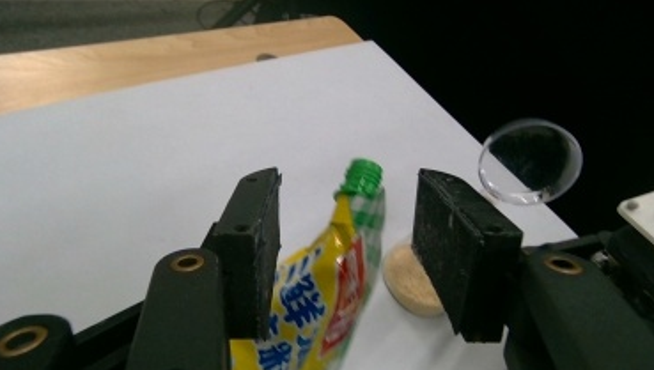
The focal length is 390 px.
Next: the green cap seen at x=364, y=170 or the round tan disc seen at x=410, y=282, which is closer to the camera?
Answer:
the green cap
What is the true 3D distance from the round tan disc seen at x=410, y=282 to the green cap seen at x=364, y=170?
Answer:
22.9 centimeters
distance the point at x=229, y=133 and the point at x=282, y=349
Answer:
28.0 centimeters
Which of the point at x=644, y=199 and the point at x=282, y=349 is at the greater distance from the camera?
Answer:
the point at x=644, y=199
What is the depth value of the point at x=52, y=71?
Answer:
37.3 centimeters
